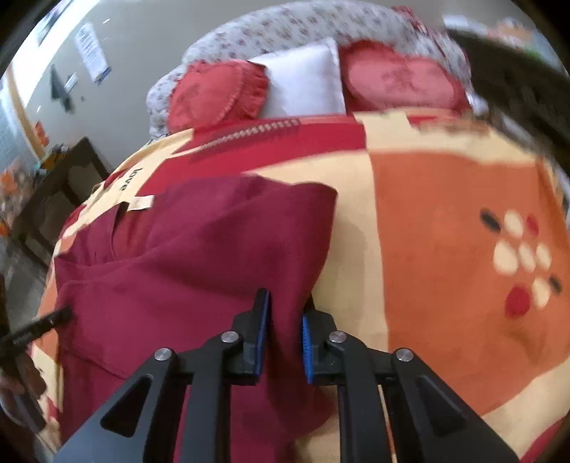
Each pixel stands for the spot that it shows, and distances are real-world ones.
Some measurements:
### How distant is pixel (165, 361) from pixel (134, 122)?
They're about 61.2 inches apart.

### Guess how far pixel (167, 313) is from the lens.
The camera is 5.7 inches from pixel (167, 313).

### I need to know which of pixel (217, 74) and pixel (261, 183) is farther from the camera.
It would be pixel (217, 74).

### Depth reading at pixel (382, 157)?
The depth is 6.9 inches.

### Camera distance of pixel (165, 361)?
I'd say 2.4 inches.

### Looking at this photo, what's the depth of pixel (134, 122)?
I'd say 39.9 inches.

